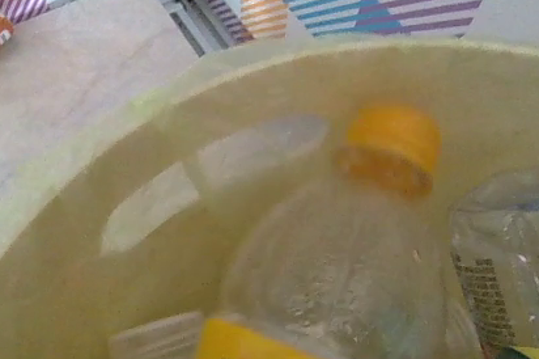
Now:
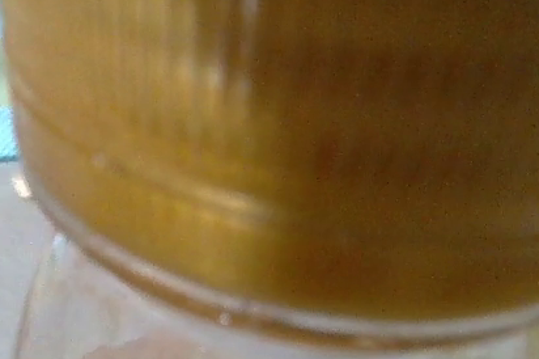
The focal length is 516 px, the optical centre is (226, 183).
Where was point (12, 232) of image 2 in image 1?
out of view
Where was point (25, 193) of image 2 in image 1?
out of view
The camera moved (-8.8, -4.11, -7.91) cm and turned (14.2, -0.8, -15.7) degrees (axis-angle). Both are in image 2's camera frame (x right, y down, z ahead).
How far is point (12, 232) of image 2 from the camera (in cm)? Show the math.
Match in image 1: out of view, so can't triangulate
Depth by eye ≈ 58.0 cm
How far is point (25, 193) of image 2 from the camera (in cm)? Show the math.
Match in image 1: out of view, so can't triangulate
Depth by eye ≈ 61.5 cm
